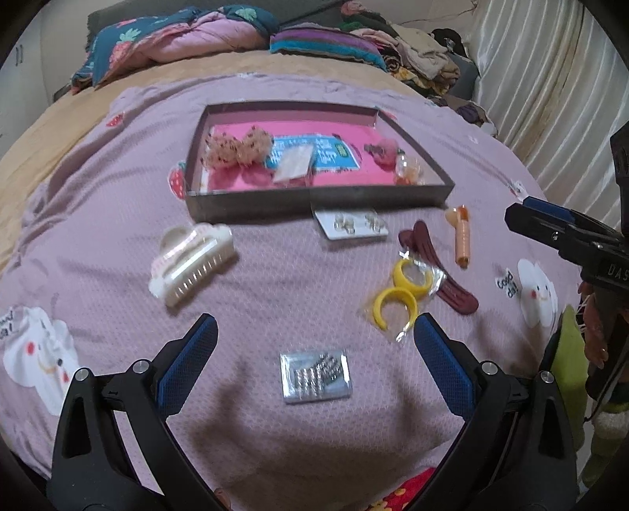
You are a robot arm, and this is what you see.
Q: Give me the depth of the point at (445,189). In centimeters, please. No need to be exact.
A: 26 cm.
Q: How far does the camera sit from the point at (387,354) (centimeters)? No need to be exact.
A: 16 cm.
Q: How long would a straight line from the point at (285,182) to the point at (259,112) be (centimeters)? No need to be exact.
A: 18 cm.
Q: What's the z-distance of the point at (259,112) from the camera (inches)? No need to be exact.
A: 13 in.
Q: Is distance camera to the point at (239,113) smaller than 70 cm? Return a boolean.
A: True
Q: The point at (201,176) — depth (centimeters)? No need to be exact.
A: 24 cm.
